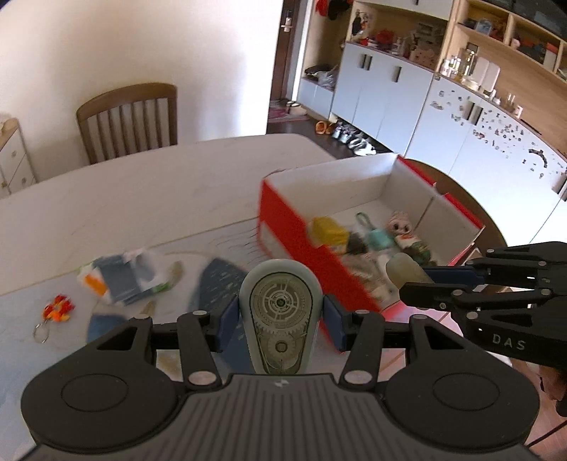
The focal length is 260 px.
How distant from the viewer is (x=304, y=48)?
2.468 m

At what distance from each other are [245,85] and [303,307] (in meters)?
1.327

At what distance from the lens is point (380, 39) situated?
1929mm

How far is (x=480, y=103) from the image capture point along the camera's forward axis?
4.040ft

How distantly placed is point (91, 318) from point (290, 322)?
0.915 ft

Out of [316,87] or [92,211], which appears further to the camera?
[316,87]

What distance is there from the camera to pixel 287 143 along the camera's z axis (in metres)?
0.632

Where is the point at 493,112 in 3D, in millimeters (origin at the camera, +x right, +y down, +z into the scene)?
(1390, -807, 1174)

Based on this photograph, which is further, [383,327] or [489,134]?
[489,134]

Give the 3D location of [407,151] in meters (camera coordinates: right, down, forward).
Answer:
(1.038, -0.694, 1.933)

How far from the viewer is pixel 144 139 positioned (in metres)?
1.043

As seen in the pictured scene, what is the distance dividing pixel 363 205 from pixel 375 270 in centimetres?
18.9

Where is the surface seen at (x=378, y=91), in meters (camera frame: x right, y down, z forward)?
(0.843, -1.251, 1.950)

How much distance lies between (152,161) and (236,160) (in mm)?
187

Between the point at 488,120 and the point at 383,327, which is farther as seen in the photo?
the point at 488,120

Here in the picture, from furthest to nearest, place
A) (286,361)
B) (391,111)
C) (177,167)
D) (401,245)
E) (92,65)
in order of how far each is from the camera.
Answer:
(391,111) → (92,65) → (177,167) → (401,245) → (286,361)

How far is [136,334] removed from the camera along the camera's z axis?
80 mm

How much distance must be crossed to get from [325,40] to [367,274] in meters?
3.195

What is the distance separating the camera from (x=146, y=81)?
0.915 meters

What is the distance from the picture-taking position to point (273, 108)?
2.819 meters

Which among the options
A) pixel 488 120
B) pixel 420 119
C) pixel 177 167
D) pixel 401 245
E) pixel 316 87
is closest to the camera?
pixel 401 245

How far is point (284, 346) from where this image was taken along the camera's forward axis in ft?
0.464

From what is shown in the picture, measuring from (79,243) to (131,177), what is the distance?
0.184 meters
